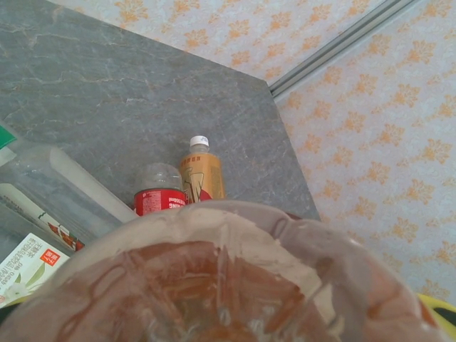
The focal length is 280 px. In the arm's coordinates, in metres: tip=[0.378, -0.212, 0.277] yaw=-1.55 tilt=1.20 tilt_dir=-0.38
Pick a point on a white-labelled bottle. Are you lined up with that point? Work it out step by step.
White-labelled bottle: at (45, 185)
Where the gripper would land if it went straight down: (27, 324)
Gap right in the picture ≈ -0.036 m (measured in the arm's xy plane; from this camera angle, the point appears right of the landing spot)
Gap up in the picture ≈ 0.107 m
Picture right, in the arm's axes = (cos(yaw), sin(yaw)) = (cos(-1.55), sin(-1.55)) = (0.021, -1.000)
Picture up, in the arm's axes = (-sin(yaw), cos(yaw)) = (1.000, 0.021)
Move = gap right × picture right + gap up × picture up = -0.036 × (0.021, -1.000) + 0.107 × (1.000, 0.021) = (0.106, 0.038) m
New position = tip + move = (0.378, -0.212) + (0.106, 0.038) = (0.484, -0.174) m
Distance to move = √(0.106² + 0.038²) = 0.113 m
Lined up (within 0.02 m)? 0.113 ≥ 0.02, so no
